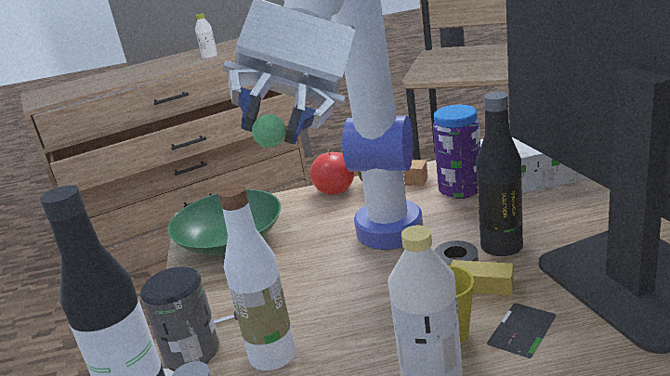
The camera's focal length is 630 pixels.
nearer of the bowl at (x=211, y=223) and the block at (x=490, y=276): The block.
nearer of the jar at (x=456, y=149) and the bottle at (x=105, y=313): The bottle.
nearer of the spot at (x=420, y=326) and the spot at (x=380, y=341): The spot at (x=420, y=326).
nearer of the spot at (x=264, y=27) and the spot at (x=514, y=319): The spot at (x=264, y=27).
nearer of the spot at (x=616, y=283) and the spot at (x=403, y=216): The spot at (x=616, y=283).
distance from the block at (x=490, y=276) to the bowl at (x=211, y=223): 20 in.
sensor-to-spot at (x=138, y=41) distance: 103 in.
